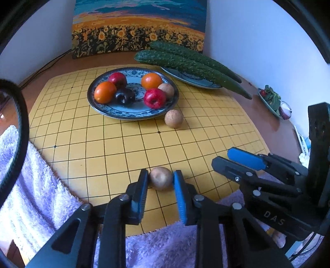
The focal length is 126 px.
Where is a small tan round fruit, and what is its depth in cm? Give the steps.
Location: (161, 178)
Endpoints: (161, 166), (161, 191)
Size in the image = 191 - 166 = 25 px
Physical size ≈ 2.4 cm
Distance from the camera = focal length * physical size / size in the image = 126 * 2.4 / 25 = 12.1 cm
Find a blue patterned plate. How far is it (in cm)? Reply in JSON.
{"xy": [103, 109], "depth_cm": 15.6}
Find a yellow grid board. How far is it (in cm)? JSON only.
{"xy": [128, 148], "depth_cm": 14.3}
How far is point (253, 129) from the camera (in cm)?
22.1
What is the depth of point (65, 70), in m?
0.231
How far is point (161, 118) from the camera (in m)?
0.180
